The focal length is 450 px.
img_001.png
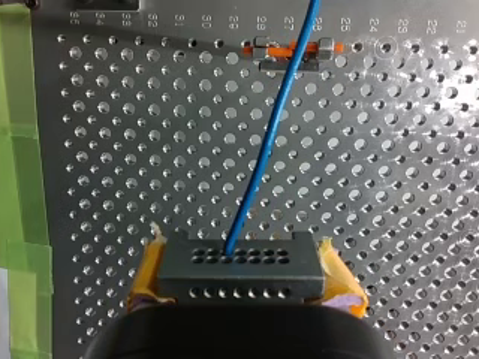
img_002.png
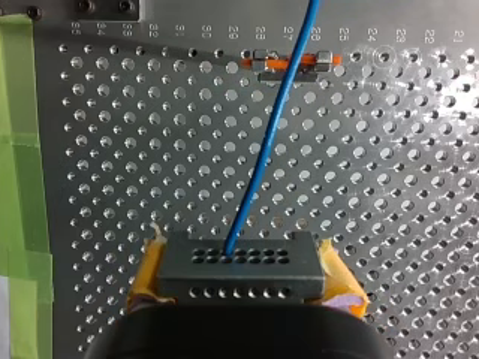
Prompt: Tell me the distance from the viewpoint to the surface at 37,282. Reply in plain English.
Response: In camera coordinates, the surface at 37,282 has a depth of 15.5 inches.

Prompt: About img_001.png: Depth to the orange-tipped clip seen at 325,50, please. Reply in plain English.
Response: The distance from the camera to the orange-tipped clip seen at 325,50 is 6.9 inches.

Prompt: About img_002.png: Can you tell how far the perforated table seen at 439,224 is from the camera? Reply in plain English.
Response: The distance between the lens and the perforated table seen at 439,224 is 14.0 inches.

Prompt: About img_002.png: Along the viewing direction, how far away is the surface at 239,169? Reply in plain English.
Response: From where the picture was taken, the surface at 239,169 is about 14.1 inches away.

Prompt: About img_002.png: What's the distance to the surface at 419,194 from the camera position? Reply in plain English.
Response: The z-distance from the camera to the surface at 419,194 is 13.9 inches.

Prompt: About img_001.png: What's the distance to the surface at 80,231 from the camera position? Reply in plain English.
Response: Measured from the camera, the surface at 80,231 is 15.0 inches away.

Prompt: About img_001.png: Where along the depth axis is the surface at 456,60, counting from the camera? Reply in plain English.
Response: Measured from the camera, the surface at 456,60 is 12.9 inches away.

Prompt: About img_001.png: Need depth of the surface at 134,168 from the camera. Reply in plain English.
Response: The z-distance from the camera to the surface at 134,168 is 14.3 inches.

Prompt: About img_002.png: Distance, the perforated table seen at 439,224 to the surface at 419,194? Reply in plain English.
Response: The distance of the perforated table seen at 439,224 from the surface at 419,194 is about 1.1 inches.

